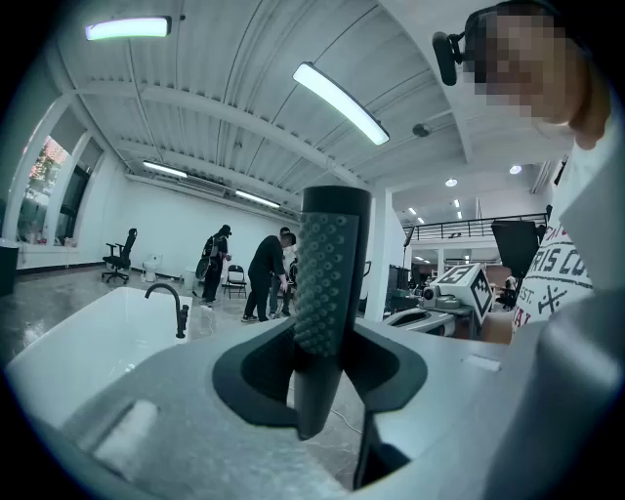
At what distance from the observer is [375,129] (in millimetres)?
1269

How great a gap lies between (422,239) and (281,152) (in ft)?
15.867

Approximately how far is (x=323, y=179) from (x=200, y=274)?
3.221 m

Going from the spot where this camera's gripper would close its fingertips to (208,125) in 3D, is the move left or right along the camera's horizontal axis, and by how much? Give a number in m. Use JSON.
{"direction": "left", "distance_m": 1.694}

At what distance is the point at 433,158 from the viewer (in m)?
1.684

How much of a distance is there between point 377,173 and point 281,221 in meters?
3.539

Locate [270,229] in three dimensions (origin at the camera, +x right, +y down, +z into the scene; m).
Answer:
(-1.504, -0.564, 4.868)

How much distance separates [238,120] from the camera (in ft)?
4.695

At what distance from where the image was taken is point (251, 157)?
252.2 cm

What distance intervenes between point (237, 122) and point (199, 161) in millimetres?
1871

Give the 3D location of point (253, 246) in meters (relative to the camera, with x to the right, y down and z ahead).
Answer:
(-1.952, 0.033, 4.521)

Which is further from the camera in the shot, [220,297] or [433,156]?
[220,297]

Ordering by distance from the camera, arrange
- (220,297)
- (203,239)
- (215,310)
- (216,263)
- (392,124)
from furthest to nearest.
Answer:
(203,239), (220,297), (216,263), (215,310), (392,124)

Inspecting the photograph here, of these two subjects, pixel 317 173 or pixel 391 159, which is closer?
pixel 391 159

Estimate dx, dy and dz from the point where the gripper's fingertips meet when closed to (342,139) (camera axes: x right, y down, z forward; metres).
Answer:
(0.397, -1.597, 1.734)

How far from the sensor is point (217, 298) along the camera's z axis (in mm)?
2886

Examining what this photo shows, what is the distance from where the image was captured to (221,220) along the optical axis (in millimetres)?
3988

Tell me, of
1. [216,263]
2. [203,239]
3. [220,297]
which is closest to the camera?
[216,263]

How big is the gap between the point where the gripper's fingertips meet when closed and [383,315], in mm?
2776

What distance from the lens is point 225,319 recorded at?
2045 mm

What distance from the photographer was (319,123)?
5.349 feet

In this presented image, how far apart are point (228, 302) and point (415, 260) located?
5.777m

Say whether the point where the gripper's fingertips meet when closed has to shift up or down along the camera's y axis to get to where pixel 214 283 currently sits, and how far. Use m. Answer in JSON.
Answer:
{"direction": "down", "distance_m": 0.737}

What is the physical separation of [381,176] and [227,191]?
4223 millimetres

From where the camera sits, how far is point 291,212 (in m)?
4.789

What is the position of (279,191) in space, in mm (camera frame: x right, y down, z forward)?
(-895, -1396, 3644)

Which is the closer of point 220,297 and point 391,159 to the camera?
point 391,159
